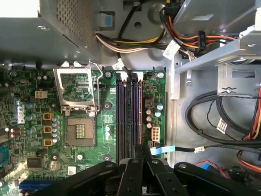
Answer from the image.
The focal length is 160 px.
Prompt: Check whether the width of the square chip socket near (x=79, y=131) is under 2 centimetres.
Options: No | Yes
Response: No

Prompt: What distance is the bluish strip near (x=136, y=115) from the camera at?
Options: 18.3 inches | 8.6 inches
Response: 8.6 inches

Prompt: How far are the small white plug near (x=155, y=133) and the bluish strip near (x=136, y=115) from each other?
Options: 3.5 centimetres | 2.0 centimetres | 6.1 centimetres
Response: 3.5 centimetres

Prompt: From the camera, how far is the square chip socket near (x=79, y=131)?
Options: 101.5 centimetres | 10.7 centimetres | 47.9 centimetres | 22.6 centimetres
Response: 22.6 centimetres

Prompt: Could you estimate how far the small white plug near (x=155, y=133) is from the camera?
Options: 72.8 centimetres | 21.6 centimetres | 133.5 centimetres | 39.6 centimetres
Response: 21.6 centimetres

